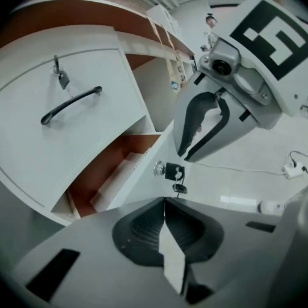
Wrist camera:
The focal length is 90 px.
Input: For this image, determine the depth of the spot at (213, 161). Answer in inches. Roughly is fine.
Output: Somewhere near 21 in.
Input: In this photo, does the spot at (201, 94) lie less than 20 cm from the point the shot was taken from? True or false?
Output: true
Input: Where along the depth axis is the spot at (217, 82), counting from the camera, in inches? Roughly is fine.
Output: Approximately 3 in.
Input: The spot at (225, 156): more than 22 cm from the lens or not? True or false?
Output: true
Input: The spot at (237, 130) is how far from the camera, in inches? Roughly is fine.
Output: Somewhere near 3 in.
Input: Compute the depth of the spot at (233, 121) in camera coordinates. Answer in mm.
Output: 82 mm.
